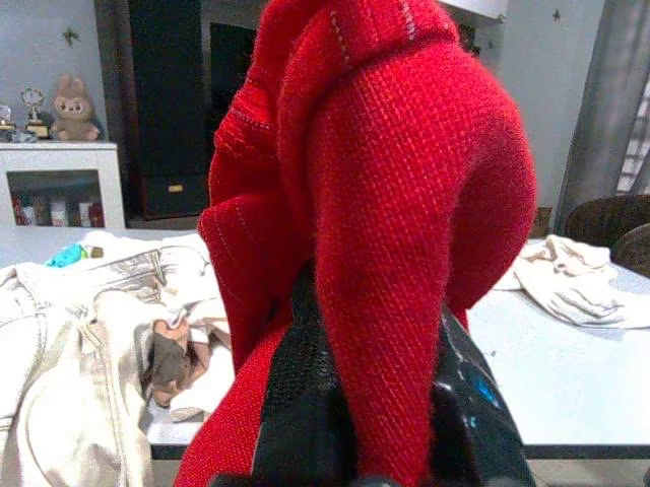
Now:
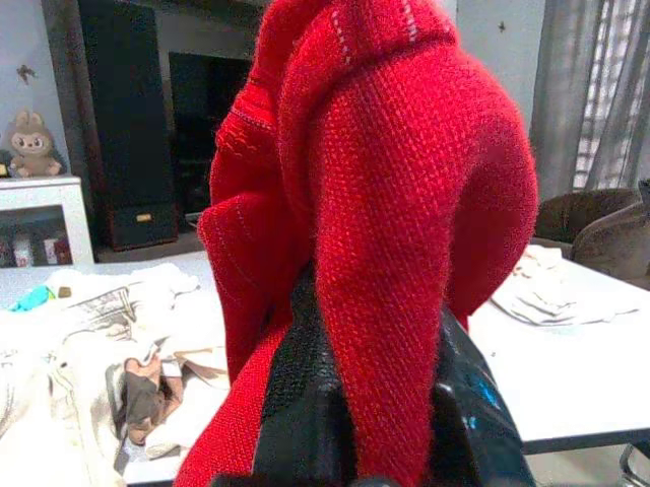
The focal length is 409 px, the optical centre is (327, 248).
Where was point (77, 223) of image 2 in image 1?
[111, 189]
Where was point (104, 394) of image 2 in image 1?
[131, 353]
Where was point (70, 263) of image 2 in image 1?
[103, 226]
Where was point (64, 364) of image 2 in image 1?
[94, 321]
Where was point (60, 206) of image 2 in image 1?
[96, 171]
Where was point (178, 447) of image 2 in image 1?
[202, 413]
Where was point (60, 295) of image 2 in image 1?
[93, 255]
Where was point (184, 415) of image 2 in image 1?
[208, 382]
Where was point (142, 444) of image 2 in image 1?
[167, 407]
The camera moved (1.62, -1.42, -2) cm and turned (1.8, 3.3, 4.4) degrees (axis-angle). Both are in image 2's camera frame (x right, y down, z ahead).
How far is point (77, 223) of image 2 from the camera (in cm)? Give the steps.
Same point in image 1: (111, 189)
Lens distortion: small
Without the rotation = (111, 189) rotated by (-1.8, -3.3, -4.4) degrees = (77, 218)
Disparity in y = 218 - 223 = -5 px, too small to triangulate
Depth ≈ 123.2 cm
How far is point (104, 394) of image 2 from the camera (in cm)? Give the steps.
Same point in image 1: (131, 353)
Lens distortion: small
Without the rotation = (131, 353) rotated by (-1.8, -3.3, -4.4) degrees = (109, 386)
Disparity in y = 386 - 394 = -8 px, too small to triangulate
Depth ≈ 37.4 cm
